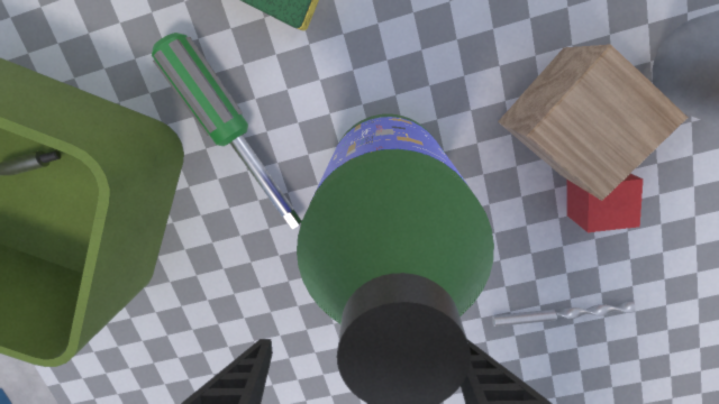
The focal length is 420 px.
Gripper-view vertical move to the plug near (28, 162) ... up
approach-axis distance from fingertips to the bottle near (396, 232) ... 0.7 centimeters
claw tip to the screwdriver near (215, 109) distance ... 16.4 centimeters
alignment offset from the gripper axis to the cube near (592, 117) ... 10.8 centimeters right / 5.0 centimeters up
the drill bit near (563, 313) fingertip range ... 21.4 centimeters
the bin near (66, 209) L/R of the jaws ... left
